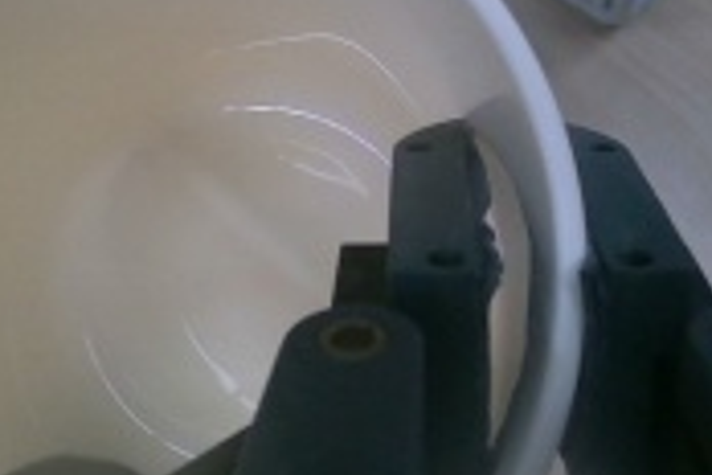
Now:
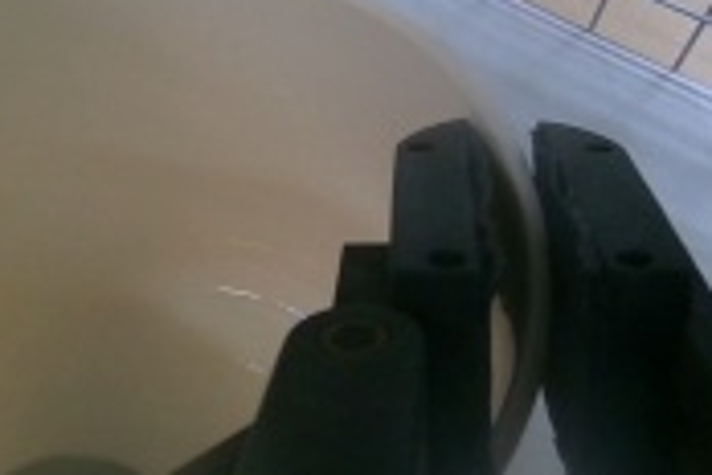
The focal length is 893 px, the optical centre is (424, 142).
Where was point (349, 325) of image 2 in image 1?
on the gripper
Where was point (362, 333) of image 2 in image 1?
on the gripper
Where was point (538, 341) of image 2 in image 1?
on the gripper
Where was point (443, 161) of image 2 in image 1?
on the gripper
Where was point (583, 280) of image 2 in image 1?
on the gripper
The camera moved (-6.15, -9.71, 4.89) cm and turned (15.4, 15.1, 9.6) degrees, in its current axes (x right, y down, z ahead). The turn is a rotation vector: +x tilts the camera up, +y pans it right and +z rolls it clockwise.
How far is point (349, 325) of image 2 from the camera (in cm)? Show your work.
Same point in image 1: it moves with the camera, so can't triangulate
Depth: about 7.3 cm
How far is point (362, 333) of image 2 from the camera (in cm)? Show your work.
Same point in image 1: it moves with the camera, so can't triangulate
Depth: about 7.2 cm
